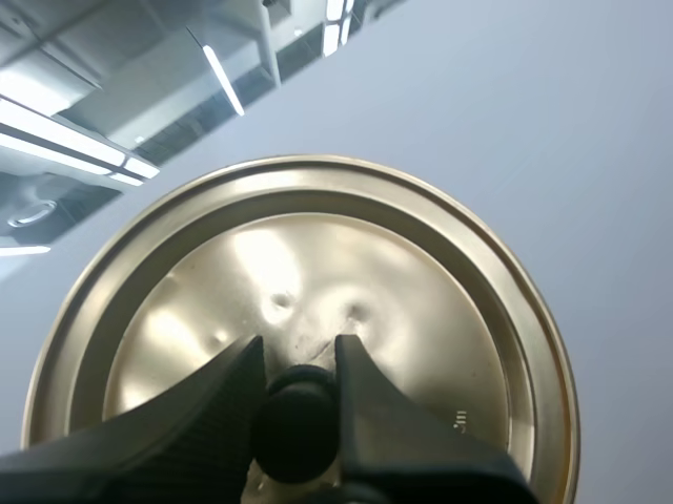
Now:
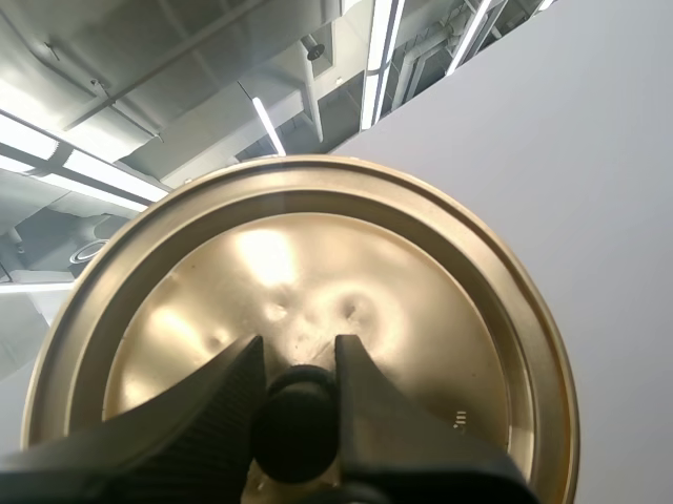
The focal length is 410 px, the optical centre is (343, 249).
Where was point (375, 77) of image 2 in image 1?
[335, 27]
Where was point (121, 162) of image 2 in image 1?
[60, 115]
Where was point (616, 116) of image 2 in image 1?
[575, 62]
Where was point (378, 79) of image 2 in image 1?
[338, 29]
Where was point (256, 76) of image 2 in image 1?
[206, 21]
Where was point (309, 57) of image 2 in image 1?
[265, 3]
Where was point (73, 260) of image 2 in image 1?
[13, 224]
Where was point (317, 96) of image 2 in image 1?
[274, 47]
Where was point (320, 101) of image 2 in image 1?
[278, 53]
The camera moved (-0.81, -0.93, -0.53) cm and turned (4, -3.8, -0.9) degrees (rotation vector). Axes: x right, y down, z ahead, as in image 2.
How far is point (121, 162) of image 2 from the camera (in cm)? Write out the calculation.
Same point in image 1: (60, 115)
Lens distortion: small
Corrected for the turn = (60, 115) rotated by (-4, 3.8, 0.9) degrees = (105, 147)
Parallax in x = 105 − 121 = -16 px
Pixels from centre = 105 − 343 = -238 px
Depth = (focal length × move right − pixels from centre × move ahead) / parallax = (410 × (-0.81) − (-238) × (-0.53)) / (-16) = (-332.1 − 126.14) / (-16) = -458.24 / (-16) = 28.6 cm
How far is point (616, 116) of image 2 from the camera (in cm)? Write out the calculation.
Same point in image 1: (575, 62)
Lens distortion: small
Corrected for the turn = (575, 62) rotated by (-4, 3.8, 0.9) degrees = (608, 93)
Parallax in y = 93 − 116 = -23 px
Pixels from centre = 93 − 249 = -156 px
Depth = (focal length × move down − pixels from centre × move ahead) / parallax = (410 × (-0.93) − (-156) × (-0.53)) / (-23) = (-381.3 − 82.68) / (-23) = -463.98 / (-23) = 20.2 cm
